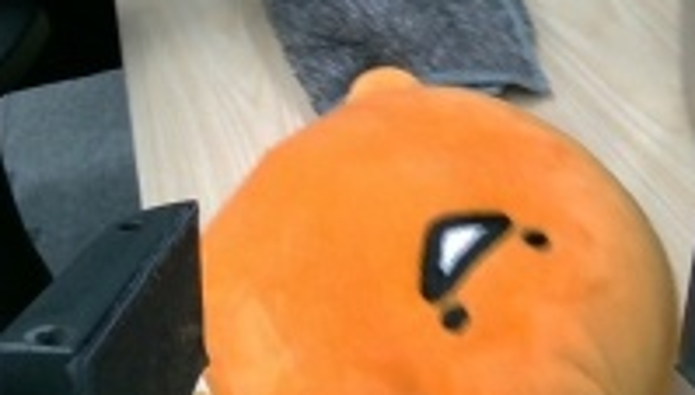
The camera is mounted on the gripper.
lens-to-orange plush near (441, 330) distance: 165 mm
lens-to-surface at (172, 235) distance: 92 mm
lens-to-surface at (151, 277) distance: 84 mm
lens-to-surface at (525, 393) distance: 158 mm
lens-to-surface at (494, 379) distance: 160 mm
